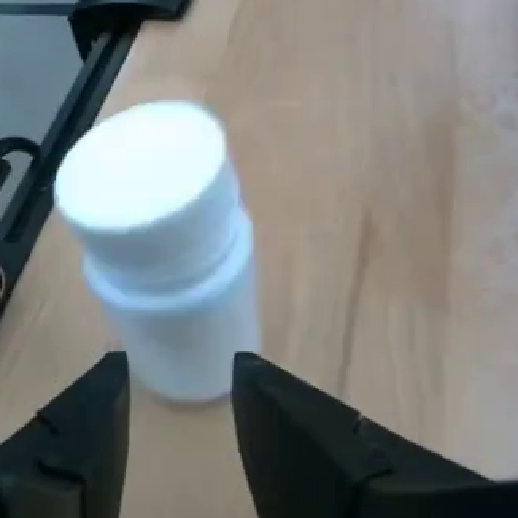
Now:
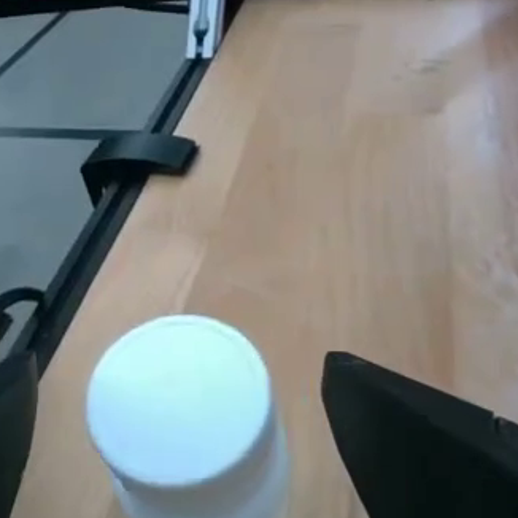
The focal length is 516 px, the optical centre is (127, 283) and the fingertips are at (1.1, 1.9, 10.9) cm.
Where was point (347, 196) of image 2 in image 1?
[353, 34]
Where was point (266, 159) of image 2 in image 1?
out of view
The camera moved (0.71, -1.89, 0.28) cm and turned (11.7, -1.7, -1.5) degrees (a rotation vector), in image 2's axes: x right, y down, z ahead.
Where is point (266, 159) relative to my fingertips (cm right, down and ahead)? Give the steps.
In image 1: out of view, so can't triangulate
Depth ≈ 26.0 cm
Right of the camera = (x - centre x) × depth / focal length = (266 - 127) × 26.0 / 516 = 7.0 cm
Down from the camera = (y - centre y) × depth / focal length = (159 - 283) × 26.0 / 516 = -6.2 cm
From the fingertips = (right, down, depth) - fingertips = (7.0, -6.2, 26.0) - (1.1, 1.9, 10.9) = (5.9, -8.1, 15.1) cm
Between the fingers? no
